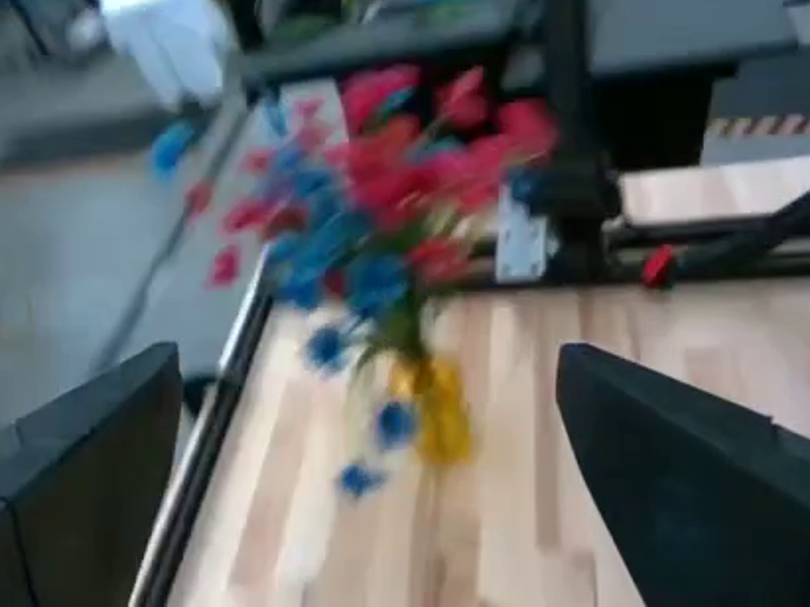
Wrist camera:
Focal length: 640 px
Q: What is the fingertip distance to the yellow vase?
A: 44.6 cm
